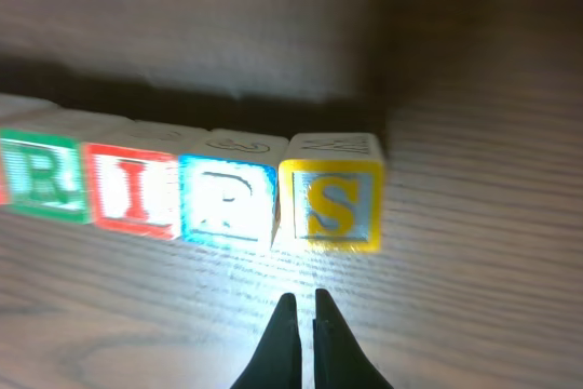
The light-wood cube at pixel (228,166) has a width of 3 cm.
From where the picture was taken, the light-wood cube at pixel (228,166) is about 10 cm away.
